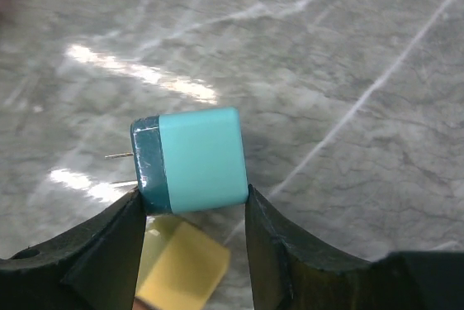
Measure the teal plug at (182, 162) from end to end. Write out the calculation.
Real size ≈ 4.3 cm
Endpoints: (136, 168), (243, 155)
Size in pixels = √((243 − 136)² + (168 − 155)²) = 108 px
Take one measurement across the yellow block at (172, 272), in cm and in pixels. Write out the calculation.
Real size ≈ 4.4 cm
Endpoints: (152, 305), (199, 230)
Size in pixels = √((199 − 152)² + (305 − 230)²) = 89 px
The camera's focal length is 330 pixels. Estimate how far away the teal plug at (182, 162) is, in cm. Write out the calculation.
Depth = focal length × real size / size in pixels = 330 × 4.3 / 108 = 13.1 cm
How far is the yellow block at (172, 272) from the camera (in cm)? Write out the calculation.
Depth = focal length × real size / size in pixels = 330 × 4.4 / 89 = 16.3 cm
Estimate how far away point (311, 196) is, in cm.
17.6
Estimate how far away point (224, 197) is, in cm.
13.0
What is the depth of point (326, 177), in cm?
17.5
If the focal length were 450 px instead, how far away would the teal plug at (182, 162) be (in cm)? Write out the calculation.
Depth = focal length × real size / size in pixels = 450 × 4.3 / 108 = 17.9 cm
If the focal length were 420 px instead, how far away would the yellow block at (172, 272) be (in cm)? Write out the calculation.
Depth = focal length × real size / size in pixels = 420 × 4.4 / 89 = 20.8 cm
